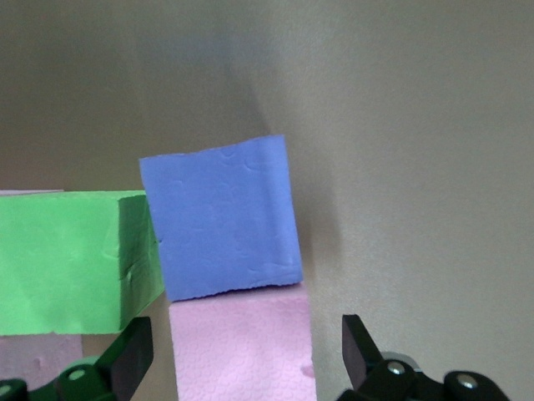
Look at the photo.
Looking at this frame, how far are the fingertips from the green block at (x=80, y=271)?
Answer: 3.2 in.
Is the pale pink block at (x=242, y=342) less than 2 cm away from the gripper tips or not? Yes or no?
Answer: No.
